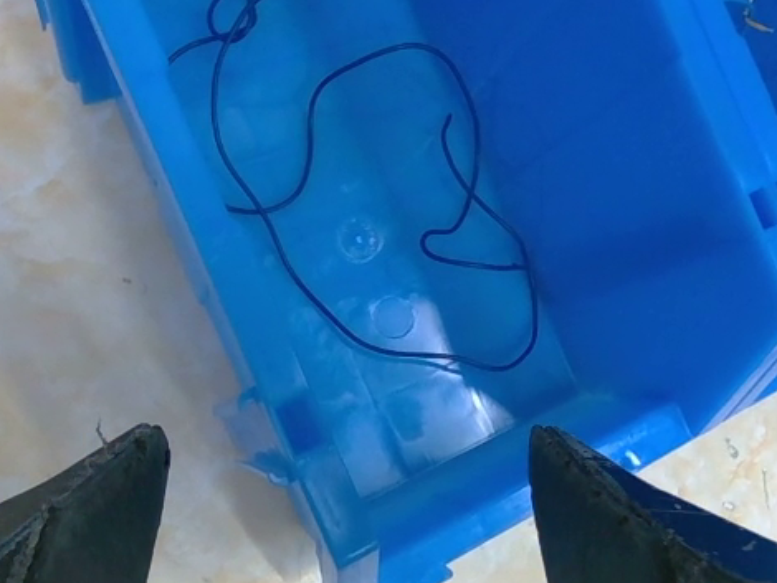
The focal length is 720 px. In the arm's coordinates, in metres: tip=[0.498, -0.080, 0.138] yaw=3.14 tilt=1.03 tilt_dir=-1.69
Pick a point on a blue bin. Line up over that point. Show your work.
Blue bin: pixel (642, 180)
Where the gripper would land: (339, 446)
Gap right in the picture ≈ 0.102 m
Gap up in the picture ≈ 0.082 m
Picture right, in the arm's axes = (cos(yaw), sin(yaw)) = (cos(3.14), sin(3.14)) = (-1.000, 0.002)
Picture up, in the arm's axes = (-sin(yaw), cos(yaw)) = (-0.002, -1.000)
Move = gap right · picture right + gap up · picture up = 0.102 · (-1.000, 0.002) + 0.082 · (-0.002, -1.000) = (-0.102, -0.082) m
New position = tip + move = (0.498, -0.080) + (-0.102, -0.082) = (0.396, -0.162) m
Distance to move = √((-0.102)² + (-0.082)²) = 0.131 m
Lined up before the move (within 0.02 m)? 0.131 ≥ 0.02, so no
